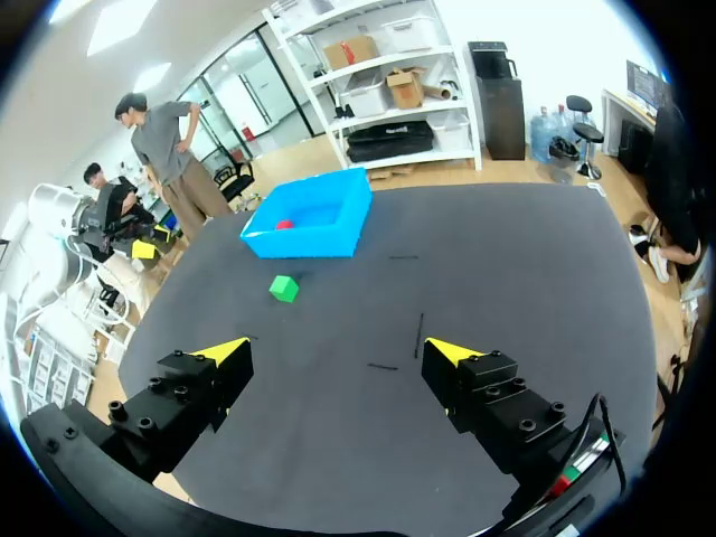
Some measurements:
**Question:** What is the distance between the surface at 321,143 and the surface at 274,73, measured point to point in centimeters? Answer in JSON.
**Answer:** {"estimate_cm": 148}

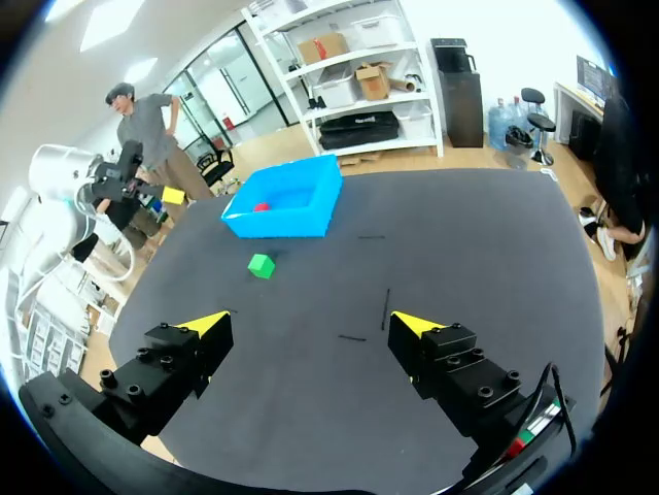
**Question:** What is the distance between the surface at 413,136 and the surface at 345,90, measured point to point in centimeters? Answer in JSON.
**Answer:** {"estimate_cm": 66}

